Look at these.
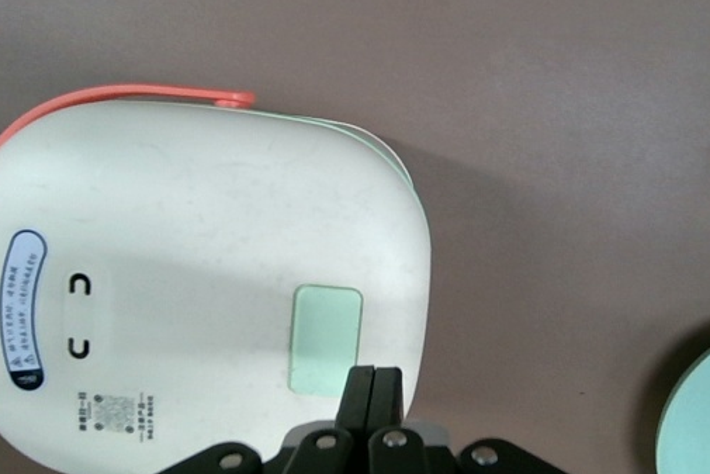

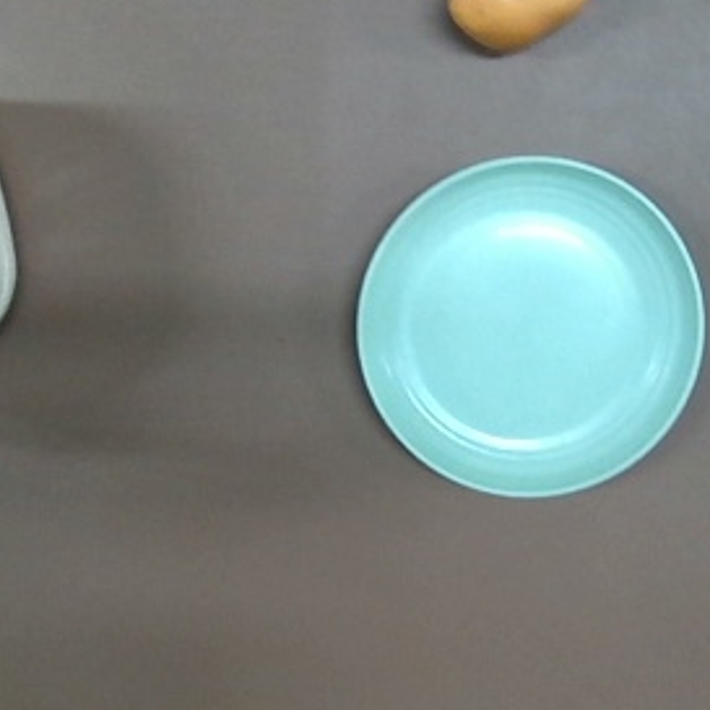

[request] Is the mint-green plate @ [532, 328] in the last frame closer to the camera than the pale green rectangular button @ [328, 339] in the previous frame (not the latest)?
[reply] No
